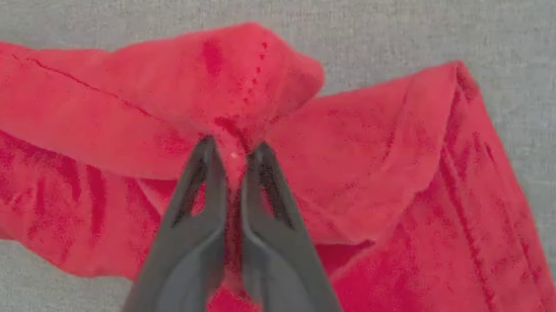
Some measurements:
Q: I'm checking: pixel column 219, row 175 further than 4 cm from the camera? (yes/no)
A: yes
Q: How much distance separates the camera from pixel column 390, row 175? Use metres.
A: 0.186 m.
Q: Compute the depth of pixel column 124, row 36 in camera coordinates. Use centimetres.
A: The camera is 28.2 cm from pixel column 124, row 36.
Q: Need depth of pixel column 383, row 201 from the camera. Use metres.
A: It's roughly 0.182 m from the lens.
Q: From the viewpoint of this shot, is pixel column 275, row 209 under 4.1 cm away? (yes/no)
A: no
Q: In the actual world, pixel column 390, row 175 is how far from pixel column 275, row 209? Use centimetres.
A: ~10.1 cm
